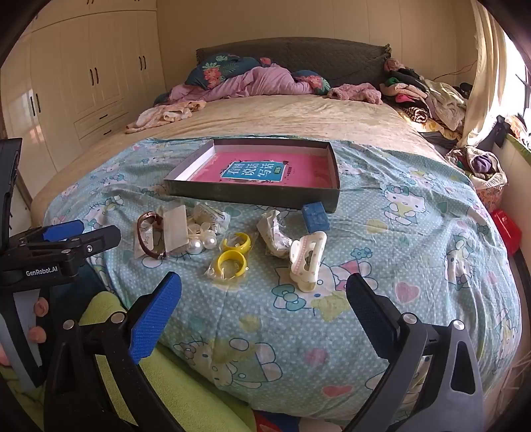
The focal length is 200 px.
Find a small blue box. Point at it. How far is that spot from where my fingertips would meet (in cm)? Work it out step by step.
Where the fingertips would meet: pixel (265, 274), depth ≈ 12.9 cm
Small blue box: pixel (314, 213), depth ≈ 27.7 cm
Ahead = object depth − fingertip depth = 27.7 − 12.9 = 14.8 cm
Right of the fingertips ≈ 6.9 cm
Down from the fingertips ≈ -4.3 cm
Distance = √(ahead² + right² + down²) = √(14.8² + 6.9² + (-4.3)²) = 16.9 cm
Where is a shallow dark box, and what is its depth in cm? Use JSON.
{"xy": [257, 192], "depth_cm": 30.8}
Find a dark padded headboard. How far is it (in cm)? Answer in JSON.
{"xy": [349, 62], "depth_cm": 143.5}
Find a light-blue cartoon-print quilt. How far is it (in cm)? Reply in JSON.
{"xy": [410, 224], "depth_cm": 26.4}
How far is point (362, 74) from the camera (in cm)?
145.7
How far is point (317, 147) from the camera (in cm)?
45.8
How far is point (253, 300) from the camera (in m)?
0.210
